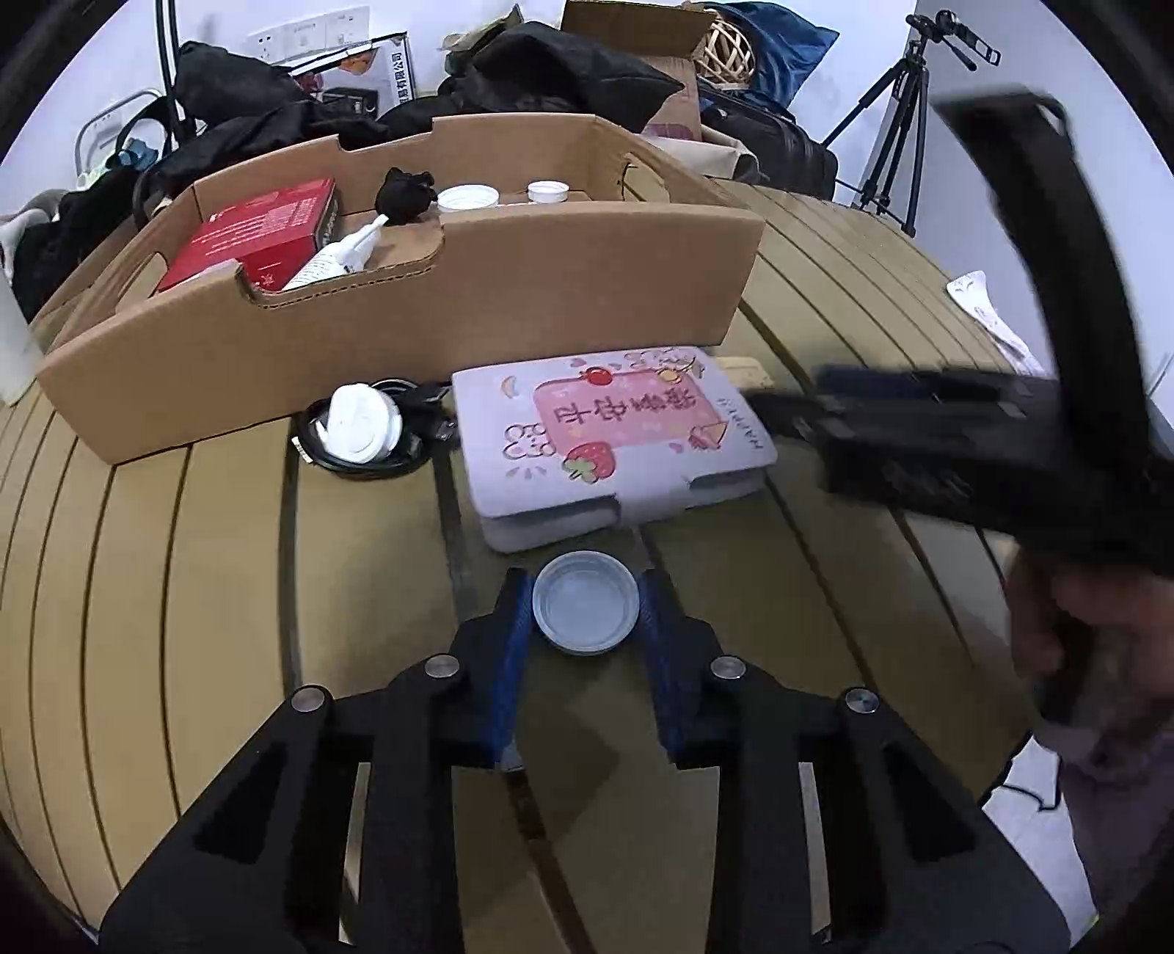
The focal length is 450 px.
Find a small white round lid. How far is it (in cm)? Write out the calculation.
Position in the image: (585, 613)
Endpoints: (585, 550), (585, 656)
Apparent span = 656 - 550 = 106 px
Physical span: about 3.0 cm
Depth = focal length * physical span / apparent span = 450 * 3.0 / 106 = 12.7 cm
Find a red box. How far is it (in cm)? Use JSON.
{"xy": [257, 227], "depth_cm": 18.1}
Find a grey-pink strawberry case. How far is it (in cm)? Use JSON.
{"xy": [608, 434], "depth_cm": 14.3}
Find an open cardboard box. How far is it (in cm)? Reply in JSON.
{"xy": [412, 323], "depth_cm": 14.6}
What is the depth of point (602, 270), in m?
0.156
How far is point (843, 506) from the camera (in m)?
0.163
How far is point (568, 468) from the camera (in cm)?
13.2
